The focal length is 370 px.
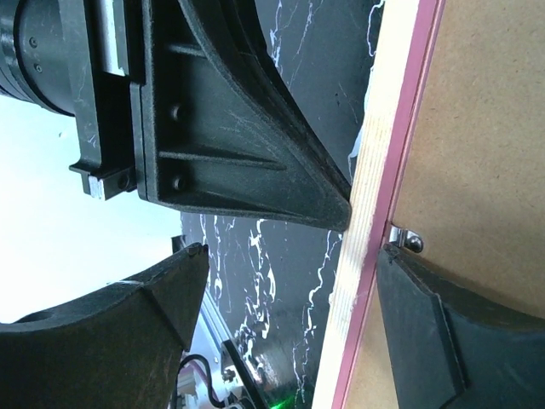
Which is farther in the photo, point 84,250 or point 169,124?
point 84,250

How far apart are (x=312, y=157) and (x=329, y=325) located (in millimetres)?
86

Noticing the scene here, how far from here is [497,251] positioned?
0.104 metres

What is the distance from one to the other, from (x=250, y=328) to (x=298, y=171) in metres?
0.244

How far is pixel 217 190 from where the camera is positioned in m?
0.161

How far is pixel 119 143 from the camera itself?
0.481ft

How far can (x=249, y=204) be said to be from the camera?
0.158m

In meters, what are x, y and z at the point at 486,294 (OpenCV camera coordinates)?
(0.068, 0.028, 0.110)

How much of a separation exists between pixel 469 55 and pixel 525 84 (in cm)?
2.0

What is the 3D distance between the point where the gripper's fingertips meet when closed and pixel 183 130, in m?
0.064

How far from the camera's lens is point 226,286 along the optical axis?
15.76 inches

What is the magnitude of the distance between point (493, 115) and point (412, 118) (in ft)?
0.097

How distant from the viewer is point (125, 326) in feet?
0.280

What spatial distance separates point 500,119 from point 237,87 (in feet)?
0.279

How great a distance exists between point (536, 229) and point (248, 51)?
0.116m

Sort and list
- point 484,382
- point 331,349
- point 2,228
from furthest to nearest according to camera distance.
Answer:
point 2,228 → point 331,349 → point 484,382

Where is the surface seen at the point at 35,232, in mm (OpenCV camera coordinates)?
(-291, 34, 483)

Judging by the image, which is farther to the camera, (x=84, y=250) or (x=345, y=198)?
(x=84, y=250)

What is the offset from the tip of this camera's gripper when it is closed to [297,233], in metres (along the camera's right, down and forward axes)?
(0.009, 0.000, 0.088)

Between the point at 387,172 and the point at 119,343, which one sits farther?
the point at 387,172

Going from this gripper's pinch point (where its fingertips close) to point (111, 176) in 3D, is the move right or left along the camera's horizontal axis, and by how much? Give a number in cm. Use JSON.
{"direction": "left", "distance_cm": 6.6}

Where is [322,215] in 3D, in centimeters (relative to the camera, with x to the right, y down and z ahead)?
(2.1, 0.4, 15.1)

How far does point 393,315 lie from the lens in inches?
4.64

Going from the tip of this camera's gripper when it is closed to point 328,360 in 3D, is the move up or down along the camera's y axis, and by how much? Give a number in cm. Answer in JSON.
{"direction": "down", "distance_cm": 6.1}

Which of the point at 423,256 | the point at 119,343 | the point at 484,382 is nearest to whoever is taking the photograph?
the point at 484,382

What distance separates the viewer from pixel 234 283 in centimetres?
37.0

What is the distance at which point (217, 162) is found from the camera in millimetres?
148
